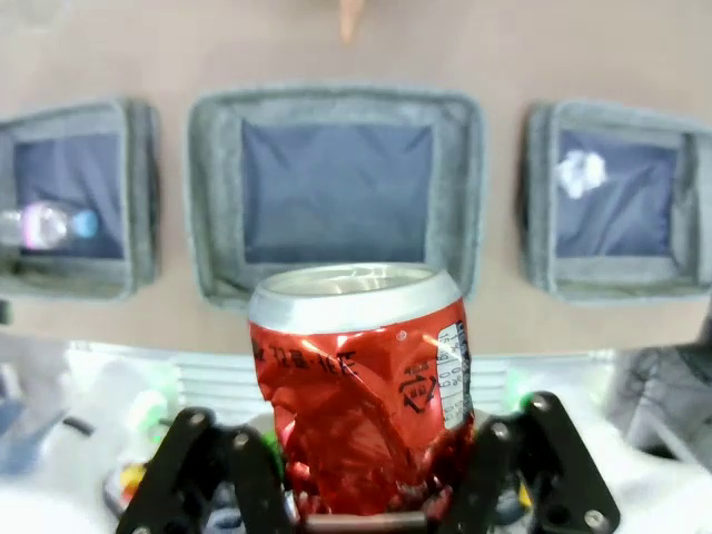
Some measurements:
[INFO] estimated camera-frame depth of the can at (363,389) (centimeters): 8.1
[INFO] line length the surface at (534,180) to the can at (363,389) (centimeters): 39.9
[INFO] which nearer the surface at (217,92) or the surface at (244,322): surface at (217,92)
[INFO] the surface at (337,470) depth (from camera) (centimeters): 8.7
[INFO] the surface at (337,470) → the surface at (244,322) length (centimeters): 42.1
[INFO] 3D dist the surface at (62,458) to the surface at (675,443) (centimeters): 216.3
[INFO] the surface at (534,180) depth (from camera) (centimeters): 40.4
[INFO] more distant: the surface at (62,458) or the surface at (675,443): surface at (675,443)
